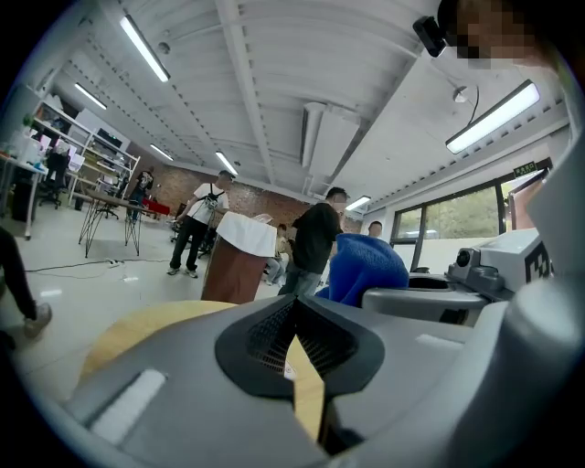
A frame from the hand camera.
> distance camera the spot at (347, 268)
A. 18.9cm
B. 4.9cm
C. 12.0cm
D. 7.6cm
C
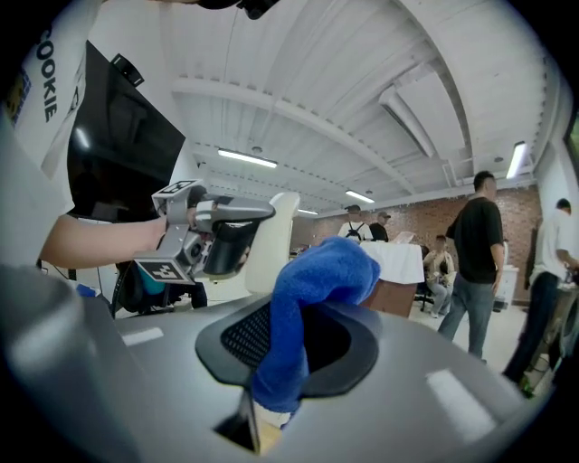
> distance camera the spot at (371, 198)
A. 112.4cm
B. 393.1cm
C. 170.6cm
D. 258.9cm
B
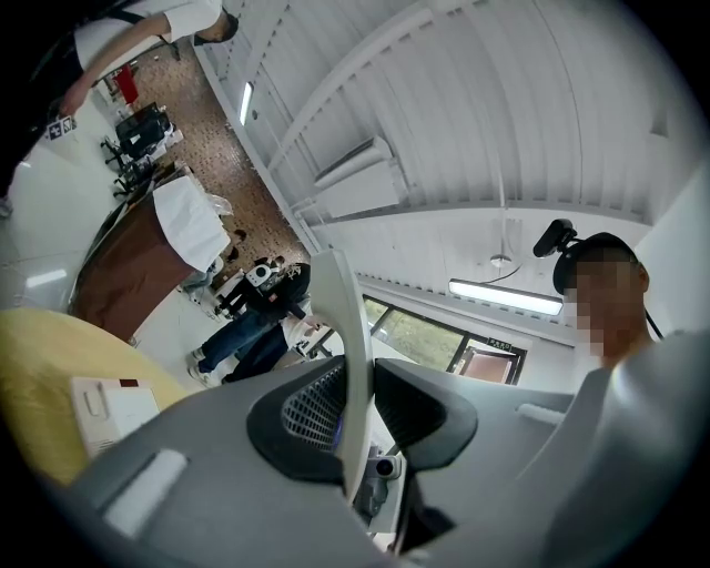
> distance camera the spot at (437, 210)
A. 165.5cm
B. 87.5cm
A
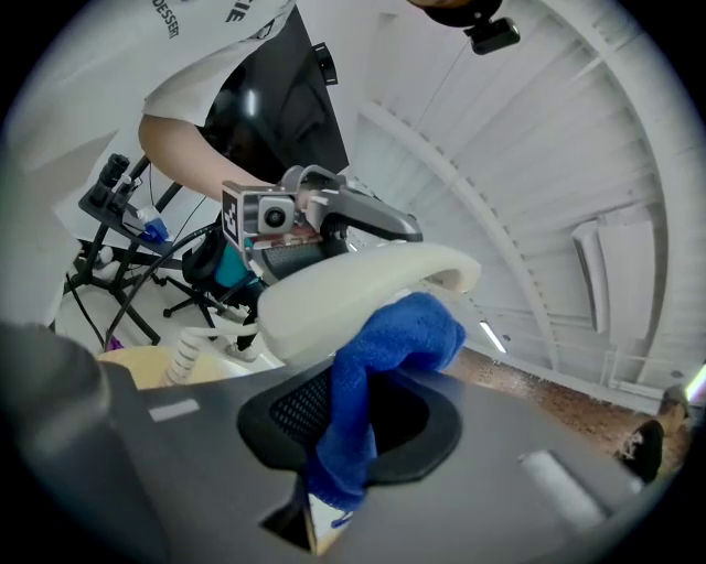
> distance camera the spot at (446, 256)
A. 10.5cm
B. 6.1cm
A
